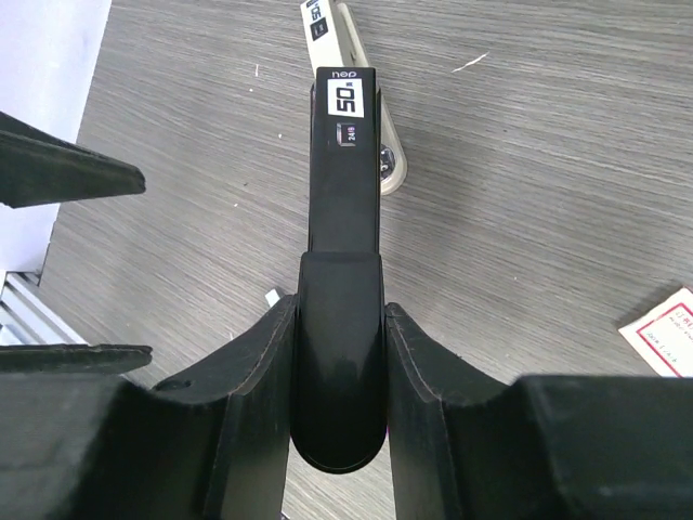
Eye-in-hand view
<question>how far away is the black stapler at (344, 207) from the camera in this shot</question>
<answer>139 millimeters.</answer>
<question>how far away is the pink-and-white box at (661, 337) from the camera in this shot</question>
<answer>221 millimeters.</answer>
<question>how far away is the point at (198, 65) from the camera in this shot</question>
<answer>403 millimeters.</answer>
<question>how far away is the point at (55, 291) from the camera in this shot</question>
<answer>507 millimeters.</answer>
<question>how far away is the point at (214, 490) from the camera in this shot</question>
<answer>63 millimeters.</answer>
